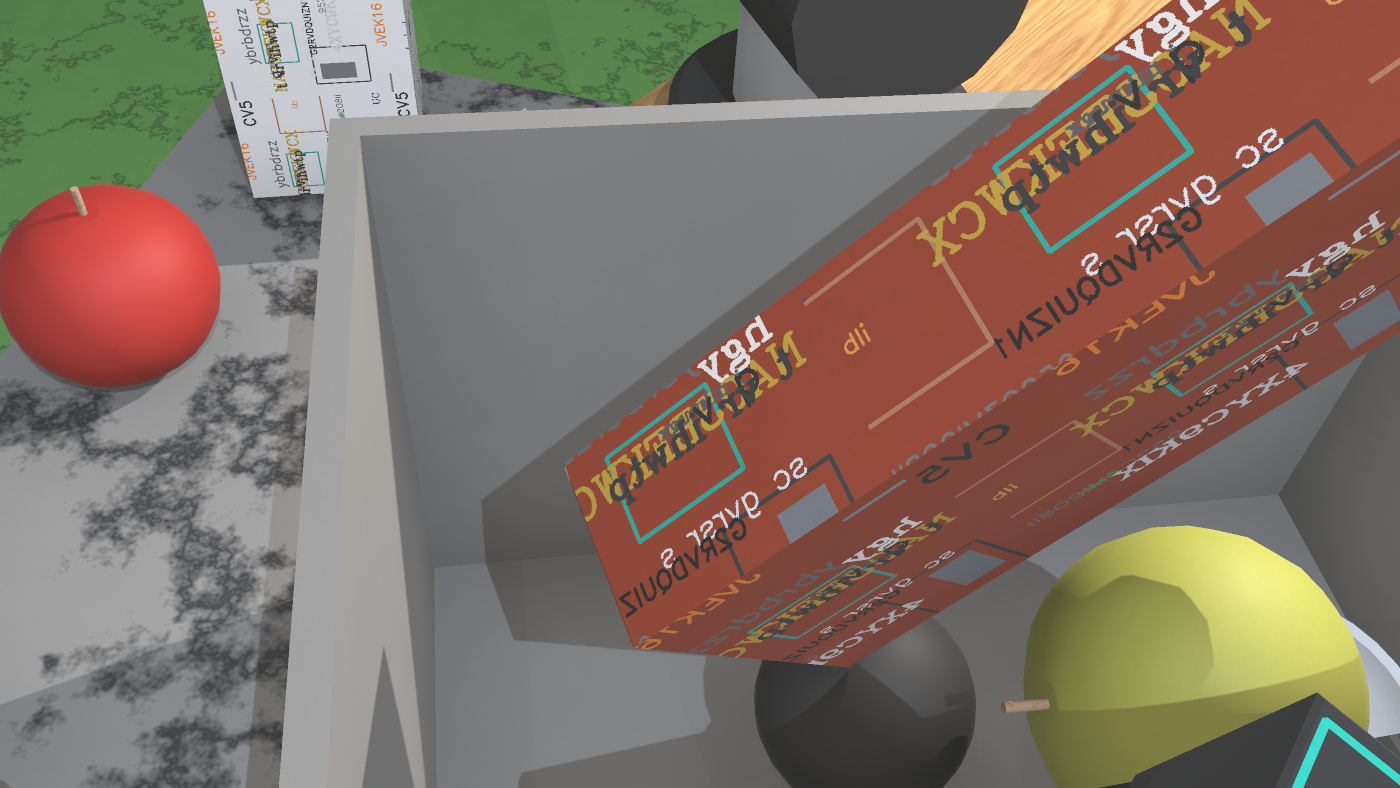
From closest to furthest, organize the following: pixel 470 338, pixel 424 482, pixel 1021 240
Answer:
pixel 1021 240 < pixel 470 338 < pixel 424 482

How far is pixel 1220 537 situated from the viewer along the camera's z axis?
28.4 cm

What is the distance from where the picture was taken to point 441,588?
40.5 cm

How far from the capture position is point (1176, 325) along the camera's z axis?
0.703 ft

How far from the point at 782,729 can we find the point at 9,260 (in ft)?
0.952

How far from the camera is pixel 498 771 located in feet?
1.201

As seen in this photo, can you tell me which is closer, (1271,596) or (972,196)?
(972,196)

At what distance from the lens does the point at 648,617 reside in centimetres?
24.5

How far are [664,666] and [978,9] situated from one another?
254 mm

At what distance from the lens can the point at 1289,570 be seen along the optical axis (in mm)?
276

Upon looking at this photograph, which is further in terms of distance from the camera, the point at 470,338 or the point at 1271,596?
the point at 470,338

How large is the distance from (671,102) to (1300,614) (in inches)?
13.45

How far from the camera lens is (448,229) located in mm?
310

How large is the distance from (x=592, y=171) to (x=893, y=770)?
6.25 inches

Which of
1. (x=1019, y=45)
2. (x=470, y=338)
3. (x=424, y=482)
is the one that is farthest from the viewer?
(x=1019, y=45)

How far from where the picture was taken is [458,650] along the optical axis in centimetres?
39.1

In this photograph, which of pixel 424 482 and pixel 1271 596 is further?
pixel 424 482

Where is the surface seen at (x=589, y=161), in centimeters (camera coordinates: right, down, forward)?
(-2.6, -5.4, 30.1)

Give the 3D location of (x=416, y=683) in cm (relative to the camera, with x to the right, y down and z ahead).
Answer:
(-7.1, 7.3, 32.7)

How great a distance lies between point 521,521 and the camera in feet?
1.309

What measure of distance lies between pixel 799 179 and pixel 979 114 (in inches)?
1.76

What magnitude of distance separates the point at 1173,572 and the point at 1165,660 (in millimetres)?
20

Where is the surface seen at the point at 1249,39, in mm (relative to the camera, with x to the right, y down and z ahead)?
(86, -55, 203)
